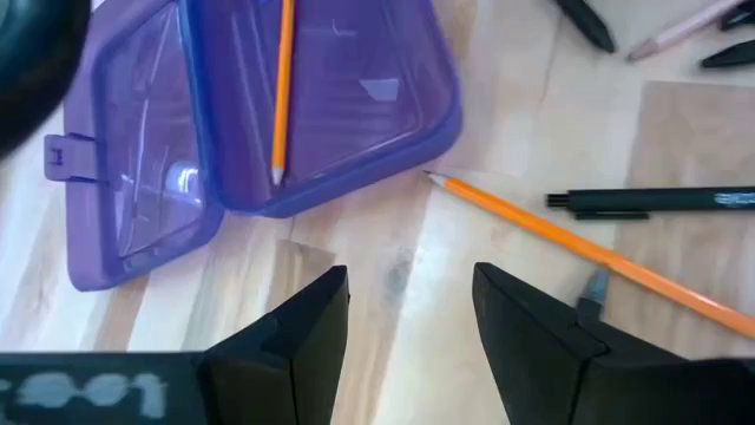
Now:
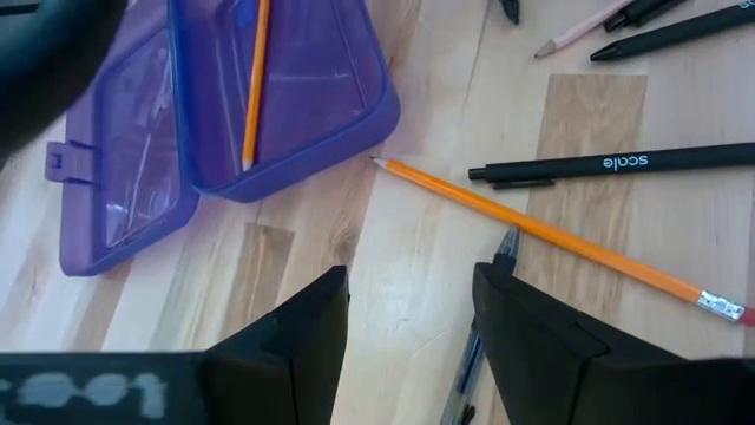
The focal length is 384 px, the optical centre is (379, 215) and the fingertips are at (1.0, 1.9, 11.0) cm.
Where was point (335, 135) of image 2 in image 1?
[385, 157]
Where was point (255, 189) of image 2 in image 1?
[289, 209]
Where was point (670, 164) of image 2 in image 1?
out of view
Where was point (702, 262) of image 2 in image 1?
out of view
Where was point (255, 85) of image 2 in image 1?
[282, 82]
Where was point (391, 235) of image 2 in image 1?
[448, 264]
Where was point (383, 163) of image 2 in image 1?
[441, 181]
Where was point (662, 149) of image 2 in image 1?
out of view
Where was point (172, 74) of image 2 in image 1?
[186, 55]
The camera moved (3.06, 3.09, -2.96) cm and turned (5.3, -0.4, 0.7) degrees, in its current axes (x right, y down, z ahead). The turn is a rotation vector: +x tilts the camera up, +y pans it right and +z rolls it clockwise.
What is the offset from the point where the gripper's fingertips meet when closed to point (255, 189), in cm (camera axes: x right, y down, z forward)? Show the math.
In image 1: (289, 209)
Lens distortion: small
With the camera's turn undone = (289, 209) rotated by (-5.3, 0.4, -0.7) degrees = (292, 246)
Disparity in y = 246 - 189 = 57 px
Pixels from centre = 246 - 215 = 31 px
Depth = (focal length * move down - pixels from centre * move ahead) / disparity = (384 * 3.09 - 31 * (-2.96)) / 57 = (1186.56 - (-91.76)) / 57 = 1278.32 / 57 = 22.4 cm
Right of the camera = (x - centre x) * depth / focal length = (255 - 379) * 22.4 / 384 = -7.2 cm
Down from the camera = (y - centre y) * depth / focal length = (189 - 215) * 22.4 / 384 = -1.5 cm
From the fingertips = (right, down, depth) - fingertips = (-7.2, -1.5, 22.4) - (1.0, 1.9, 11.0) = (-8.2, -3.4, 11.4) cm
Between the fingers? no
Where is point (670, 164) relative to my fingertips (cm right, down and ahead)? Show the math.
In image 1: out of view, so can't triangulate
Estimated depth: about 17.4 cm
Right of the camera: about 13.4 cm
Down from the camera: about -2.4 cm
From the fingertips = (right, down, depth) - fingertips = (13.4, -2.4, 17.4) - (1.0, 1.9, 11.0) = (12.4, -4.3, 6.4) cm
Between the fingers? no
